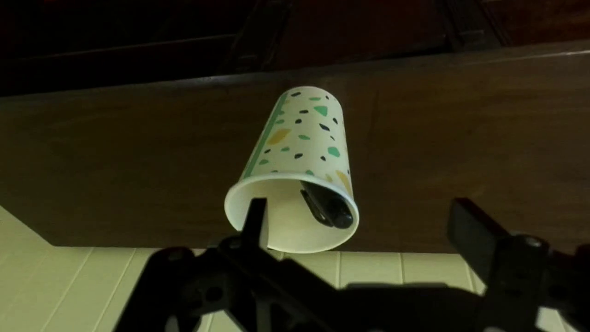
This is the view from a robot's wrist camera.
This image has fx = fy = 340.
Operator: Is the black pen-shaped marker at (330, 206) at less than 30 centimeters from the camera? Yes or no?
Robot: Yes
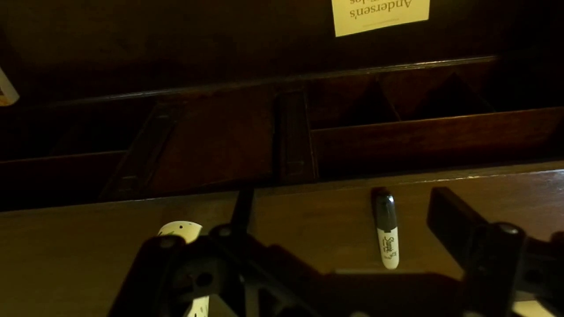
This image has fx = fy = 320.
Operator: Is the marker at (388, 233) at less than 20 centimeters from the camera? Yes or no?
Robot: No
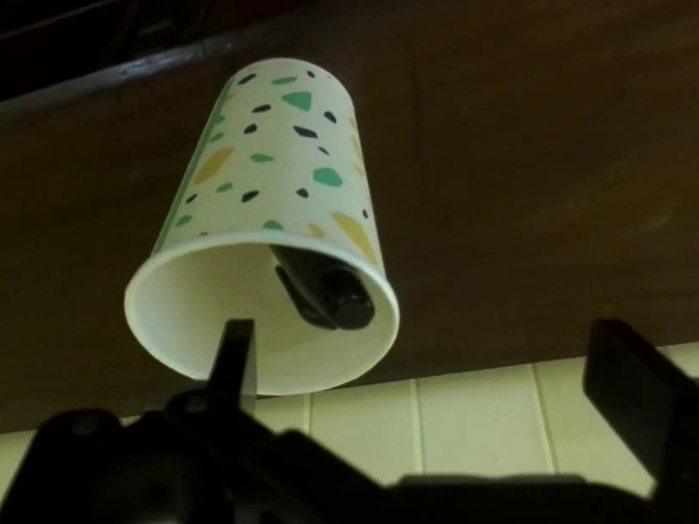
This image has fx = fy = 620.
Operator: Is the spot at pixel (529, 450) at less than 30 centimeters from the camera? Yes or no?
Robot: No
